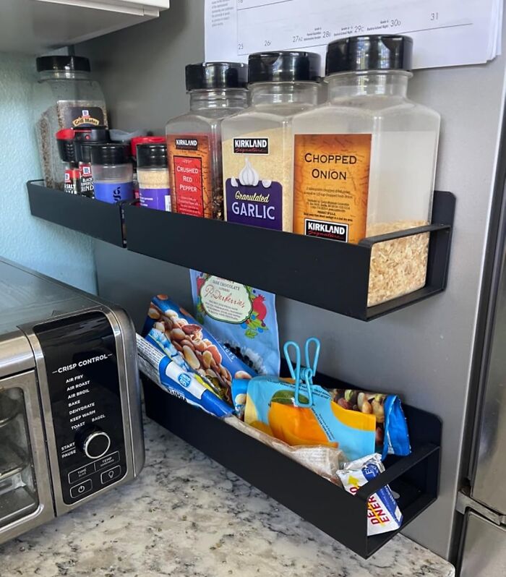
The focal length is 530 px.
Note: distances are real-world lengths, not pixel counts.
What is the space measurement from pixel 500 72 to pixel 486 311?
0.23 meters

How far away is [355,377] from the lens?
0.71 meters

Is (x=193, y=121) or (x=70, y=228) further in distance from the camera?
(x=70, y=228)

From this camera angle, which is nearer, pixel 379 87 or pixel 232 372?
pixel 379 87

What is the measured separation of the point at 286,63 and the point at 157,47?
0.41 meters

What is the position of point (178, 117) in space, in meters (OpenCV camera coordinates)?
(-0.10, -0.22, 0.69)

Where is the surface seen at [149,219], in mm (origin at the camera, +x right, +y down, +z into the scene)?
(-138, -92, 707)

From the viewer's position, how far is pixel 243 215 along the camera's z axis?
606 mm

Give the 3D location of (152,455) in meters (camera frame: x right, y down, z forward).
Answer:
(-0.16, 0.27, 0.84)

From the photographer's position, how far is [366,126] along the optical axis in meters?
0.49

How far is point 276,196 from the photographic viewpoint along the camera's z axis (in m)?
0.57

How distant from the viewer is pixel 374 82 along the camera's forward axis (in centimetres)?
53

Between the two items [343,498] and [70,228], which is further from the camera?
[70,228]

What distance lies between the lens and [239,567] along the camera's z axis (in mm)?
634

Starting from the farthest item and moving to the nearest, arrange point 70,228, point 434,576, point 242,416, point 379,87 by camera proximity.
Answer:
1. point 70,228
2. point 242,416
3. point 434,576
4. point 379,87

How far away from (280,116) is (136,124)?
0.47m

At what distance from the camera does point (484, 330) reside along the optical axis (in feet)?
1.84

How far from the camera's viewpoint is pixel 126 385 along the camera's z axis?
0.71 metres

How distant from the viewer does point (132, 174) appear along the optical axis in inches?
32.2

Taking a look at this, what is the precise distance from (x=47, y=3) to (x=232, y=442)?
616 millimetres

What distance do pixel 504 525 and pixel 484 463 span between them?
0.08 m

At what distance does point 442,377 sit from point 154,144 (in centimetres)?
46

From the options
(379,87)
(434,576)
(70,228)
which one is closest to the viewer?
(379,87)
